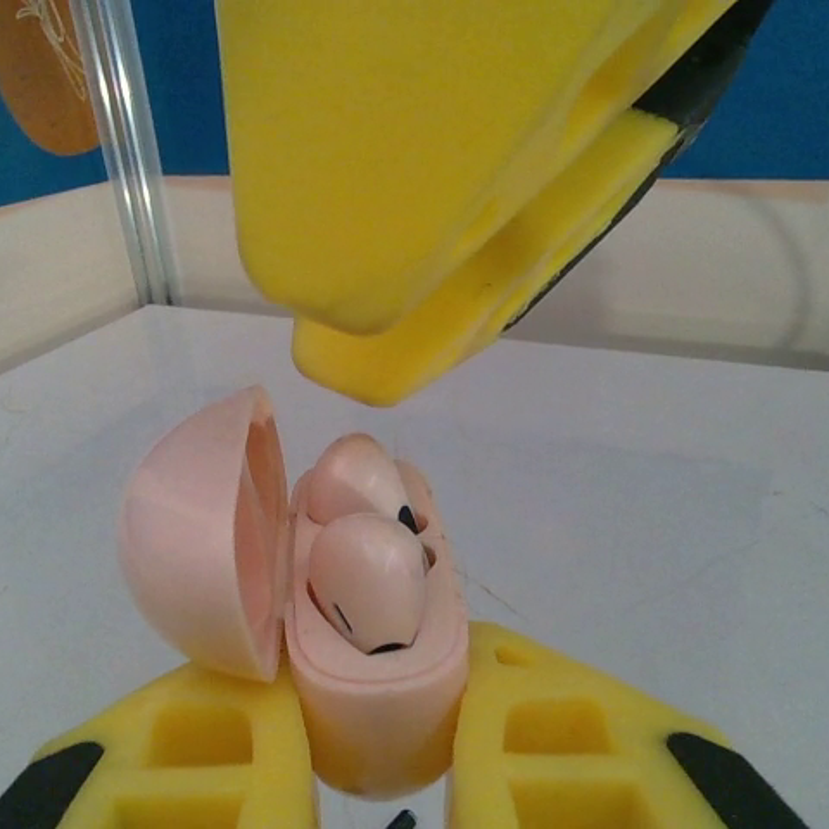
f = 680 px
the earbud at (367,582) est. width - 0.013 m
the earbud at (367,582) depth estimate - 0.070 m
